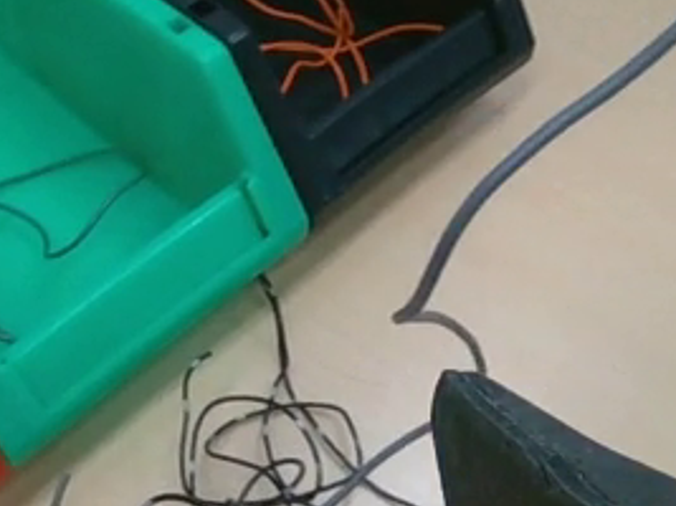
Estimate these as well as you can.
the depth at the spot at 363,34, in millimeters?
Depth: 410 millimetres.
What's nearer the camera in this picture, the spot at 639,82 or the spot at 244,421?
The nearer one is the spot at 244,421.
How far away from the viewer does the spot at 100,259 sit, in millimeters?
I'd estimate 335 millimetres.
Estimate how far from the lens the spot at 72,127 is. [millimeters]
Roughly 370 millimetres.
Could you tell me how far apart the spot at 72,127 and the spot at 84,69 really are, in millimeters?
32 millimetres or so.
